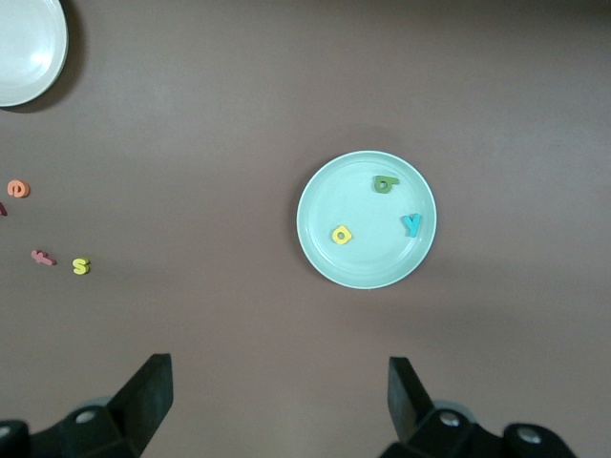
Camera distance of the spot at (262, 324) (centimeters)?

Approximately 57.9 centimeters.

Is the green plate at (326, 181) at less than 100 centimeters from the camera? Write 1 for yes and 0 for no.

1

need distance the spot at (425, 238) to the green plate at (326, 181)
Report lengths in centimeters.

That's roughly 16.6 centimeters.

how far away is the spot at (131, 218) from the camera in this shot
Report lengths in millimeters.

I'd estimate 554 millimeters.

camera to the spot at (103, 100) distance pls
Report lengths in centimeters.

It's roughly 52.6 centimeters from the lens.

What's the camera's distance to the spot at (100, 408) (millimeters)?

Estimated at 112 millimeters.

